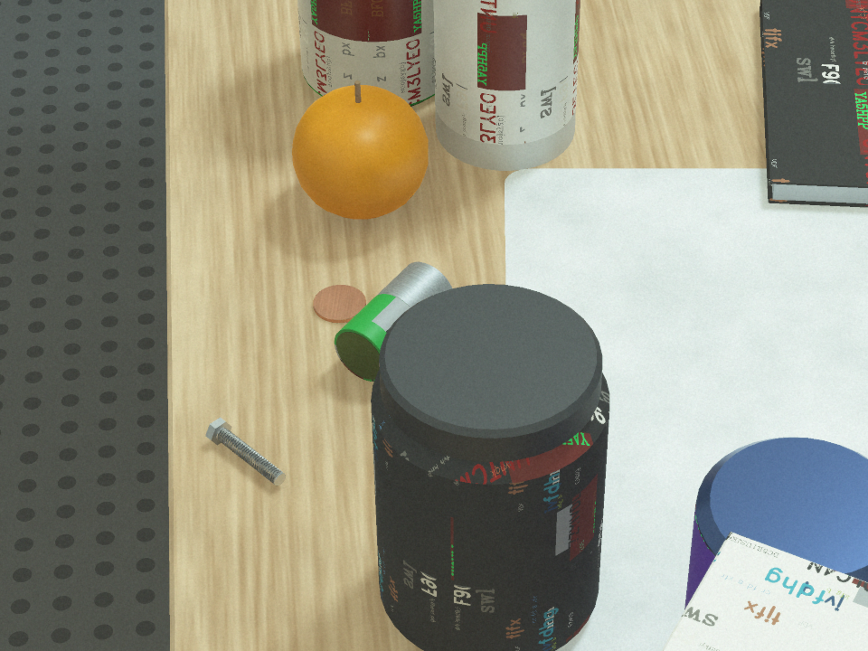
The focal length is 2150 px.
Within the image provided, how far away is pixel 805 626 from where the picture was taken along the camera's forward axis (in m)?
0.566

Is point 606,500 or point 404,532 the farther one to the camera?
point 606,500

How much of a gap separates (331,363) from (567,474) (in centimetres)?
20.2

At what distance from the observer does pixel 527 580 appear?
2.398 ft

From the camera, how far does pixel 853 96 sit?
0.994 metres

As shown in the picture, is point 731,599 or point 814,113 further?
point 814,113

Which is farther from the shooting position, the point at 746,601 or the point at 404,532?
the point at 404,532

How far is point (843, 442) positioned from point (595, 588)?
0.137 m

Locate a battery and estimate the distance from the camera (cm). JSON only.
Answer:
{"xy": [382, 314], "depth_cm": 86.7}

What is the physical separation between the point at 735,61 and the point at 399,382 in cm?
39.7

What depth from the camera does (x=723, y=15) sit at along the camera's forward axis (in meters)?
1.065

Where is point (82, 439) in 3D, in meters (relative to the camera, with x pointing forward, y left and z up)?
(2.172, 0.354, -0.115)

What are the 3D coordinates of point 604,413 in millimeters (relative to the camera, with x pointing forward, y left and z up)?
(717, -57, -29)

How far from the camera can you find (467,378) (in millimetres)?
703

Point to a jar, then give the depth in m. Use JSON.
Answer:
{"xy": [489, 470], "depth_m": 0.696}

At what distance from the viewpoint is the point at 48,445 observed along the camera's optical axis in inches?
85.33

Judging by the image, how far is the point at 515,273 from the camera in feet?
3.031

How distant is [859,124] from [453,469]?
365 mm

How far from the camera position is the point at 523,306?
28.69 inches
